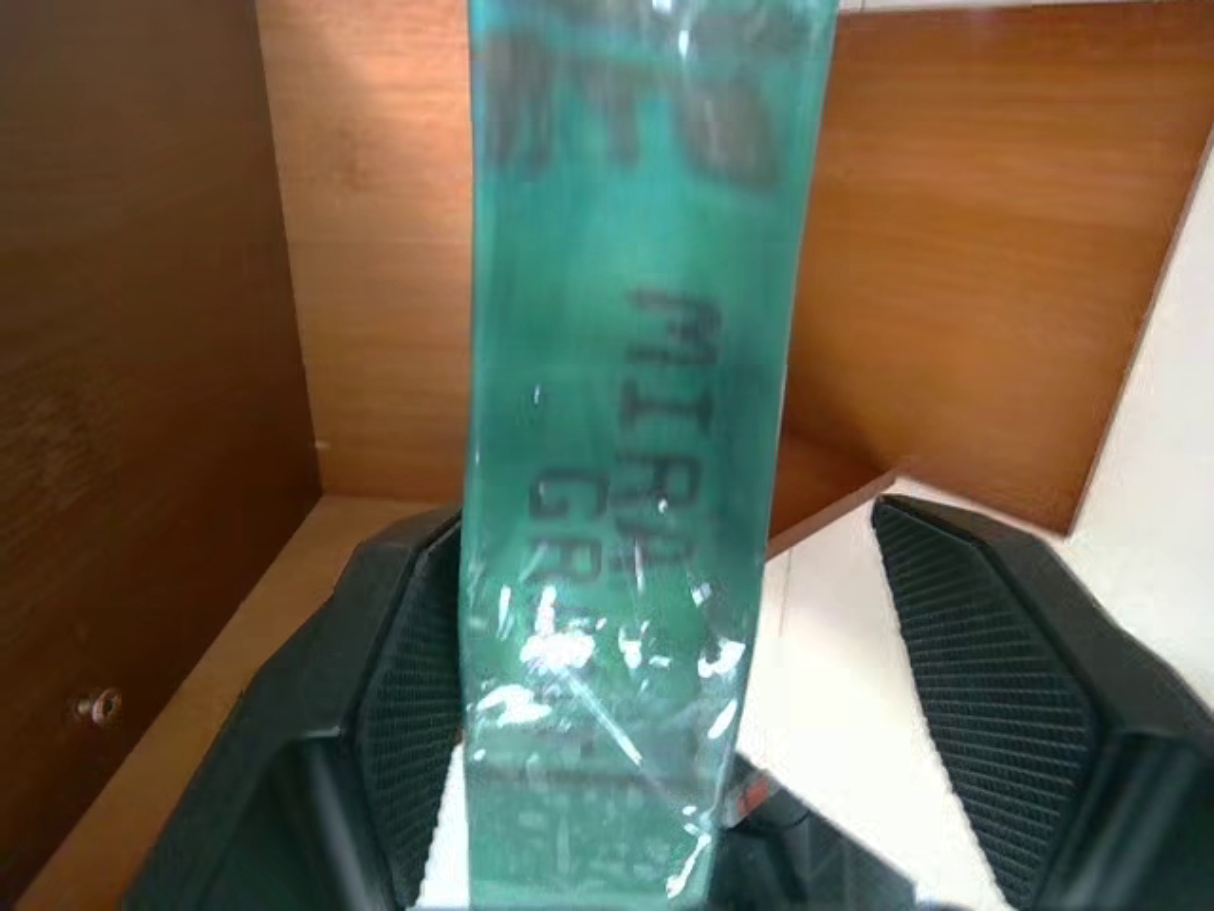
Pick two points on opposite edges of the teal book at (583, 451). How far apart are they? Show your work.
True span ≈ 3.1 cm
Endpoints: (471, 450), (774, 455)
Span in pixels = √((774 − 471)² + (455 − 450)²) = 303 px
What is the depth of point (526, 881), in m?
0.09
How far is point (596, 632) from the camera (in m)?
0.08
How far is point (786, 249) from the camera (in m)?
0.07
